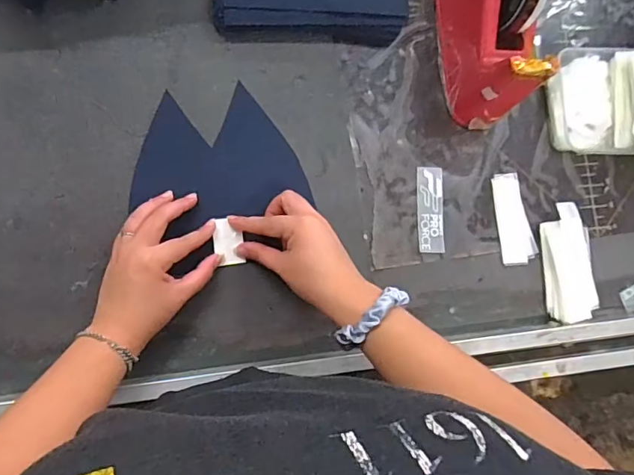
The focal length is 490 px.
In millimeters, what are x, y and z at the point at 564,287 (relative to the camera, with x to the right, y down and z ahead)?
(270, 54, 575)

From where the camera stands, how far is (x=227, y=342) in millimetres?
496

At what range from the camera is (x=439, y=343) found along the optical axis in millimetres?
414

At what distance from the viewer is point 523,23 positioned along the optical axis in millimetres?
499

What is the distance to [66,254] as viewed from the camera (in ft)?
1.50

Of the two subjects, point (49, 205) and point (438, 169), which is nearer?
point (49, 205)

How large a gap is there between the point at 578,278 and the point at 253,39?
0.45m

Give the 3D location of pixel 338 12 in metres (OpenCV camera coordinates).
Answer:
(0.022, -0.247, 0.531)

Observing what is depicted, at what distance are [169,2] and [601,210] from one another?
549 mm

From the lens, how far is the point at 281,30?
0.52 meters

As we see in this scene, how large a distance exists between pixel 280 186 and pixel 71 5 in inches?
11.19

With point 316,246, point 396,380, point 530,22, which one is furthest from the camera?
point 530,22

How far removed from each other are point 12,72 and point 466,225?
512 millimetres

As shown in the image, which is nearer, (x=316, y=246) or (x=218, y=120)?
(x=316, y=246)

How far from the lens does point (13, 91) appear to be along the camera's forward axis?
46.0cm

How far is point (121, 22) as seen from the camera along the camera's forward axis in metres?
0.49

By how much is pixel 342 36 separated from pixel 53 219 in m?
0.37

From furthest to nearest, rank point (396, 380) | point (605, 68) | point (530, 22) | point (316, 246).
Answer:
point (605, 68) > point (530, 22) > point (316, 246) > point (396, 380)

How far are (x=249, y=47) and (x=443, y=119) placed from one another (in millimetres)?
235

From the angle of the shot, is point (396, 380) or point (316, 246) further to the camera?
point (316, 246)

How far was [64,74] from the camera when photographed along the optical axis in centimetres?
47.5

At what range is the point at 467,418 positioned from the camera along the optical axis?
23.5 cm

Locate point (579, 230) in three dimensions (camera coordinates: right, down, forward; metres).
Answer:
(0.291, -0.009, 0.582)
